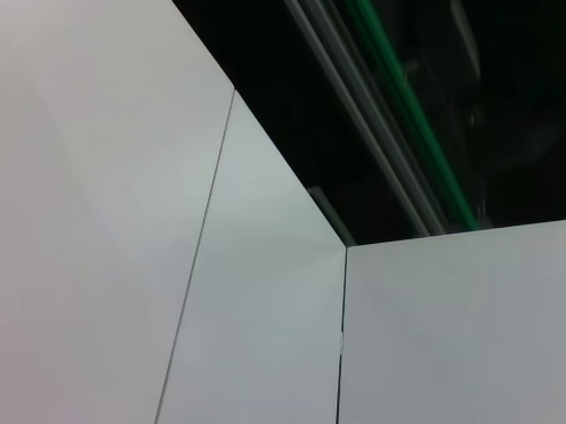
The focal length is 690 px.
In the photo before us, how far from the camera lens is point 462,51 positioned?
7.793 feet

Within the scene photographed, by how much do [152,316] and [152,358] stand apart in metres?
0.039

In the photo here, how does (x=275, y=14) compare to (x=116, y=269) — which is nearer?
(x=116, y=269)

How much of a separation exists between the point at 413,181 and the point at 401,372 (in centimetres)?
167.6

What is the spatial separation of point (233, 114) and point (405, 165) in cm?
172.3

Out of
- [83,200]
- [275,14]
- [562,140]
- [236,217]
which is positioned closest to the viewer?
[83,200]

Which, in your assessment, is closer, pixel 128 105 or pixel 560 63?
pixel 128 105

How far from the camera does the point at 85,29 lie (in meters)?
0.641

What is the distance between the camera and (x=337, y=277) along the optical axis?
3.701ft

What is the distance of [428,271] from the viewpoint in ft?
3.653

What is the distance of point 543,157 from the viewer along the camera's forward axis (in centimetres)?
272.3

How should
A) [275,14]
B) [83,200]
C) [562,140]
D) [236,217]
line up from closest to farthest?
1. [83,200]
2. [236,217]
3. [275,14]
4. [562,140]

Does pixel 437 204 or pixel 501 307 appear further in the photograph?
pixel 437 204

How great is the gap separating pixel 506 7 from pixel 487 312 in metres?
1.538

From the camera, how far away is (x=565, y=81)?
245.2cm

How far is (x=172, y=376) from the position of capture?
67.4cm

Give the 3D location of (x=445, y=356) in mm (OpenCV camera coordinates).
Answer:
(235, 209, 997)

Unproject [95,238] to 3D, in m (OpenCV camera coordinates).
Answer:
(-0.161, 0.023, 0.604)

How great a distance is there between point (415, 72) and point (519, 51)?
1.169 ft

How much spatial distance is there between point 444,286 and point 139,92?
23.49 inches

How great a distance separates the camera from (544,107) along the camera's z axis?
99.93 inches

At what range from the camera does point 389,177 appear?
2.549 m

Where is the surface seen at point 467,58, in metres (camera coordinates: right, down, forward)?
(0.634, -0.529, 2.395)
